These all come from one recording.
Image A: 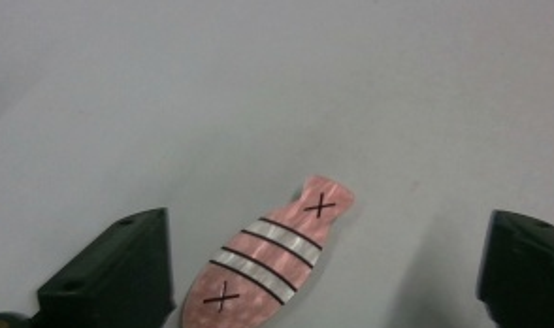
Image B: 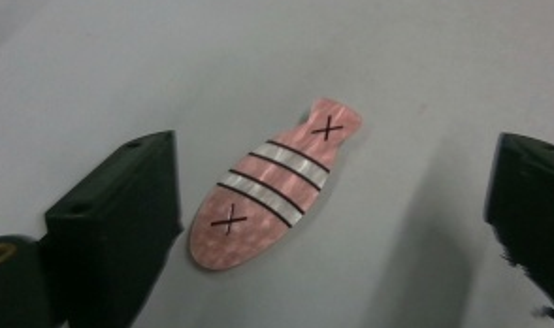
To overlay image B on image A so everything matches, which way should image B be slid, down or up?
Down
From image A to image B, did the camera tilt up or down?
Down
